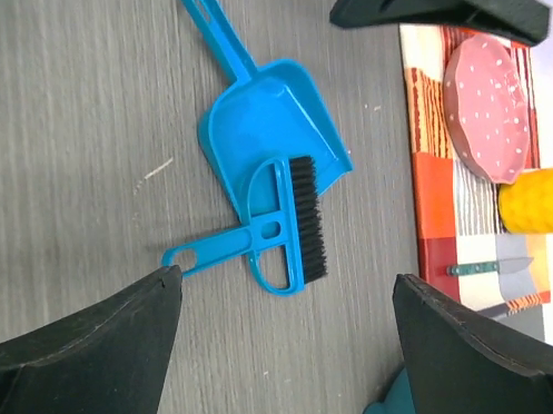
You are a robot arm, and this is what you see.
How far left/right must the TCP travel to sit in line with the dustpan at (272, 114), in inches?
Left: 0.6 inches
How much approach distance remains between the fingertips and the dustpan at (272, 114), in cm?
21.0 centimeters
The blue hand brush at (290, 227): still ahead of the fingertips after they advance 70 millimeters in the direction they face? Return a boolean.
True
